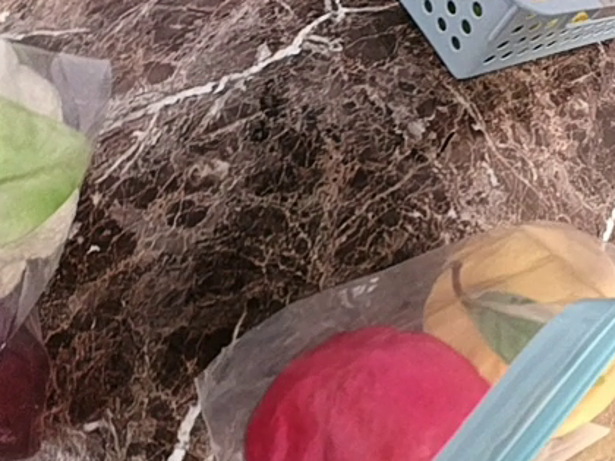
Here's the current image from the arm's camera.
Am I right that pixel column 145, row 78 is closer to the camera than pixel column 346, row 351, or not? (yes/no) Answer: No
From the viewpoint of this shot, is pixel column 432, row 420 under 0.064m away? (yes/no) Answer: No
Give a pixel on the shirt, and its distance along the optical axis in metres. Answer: The camera can't see the shirt from here.
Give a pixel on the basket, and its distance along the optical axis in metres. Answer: column 472, row 15, 0.241m
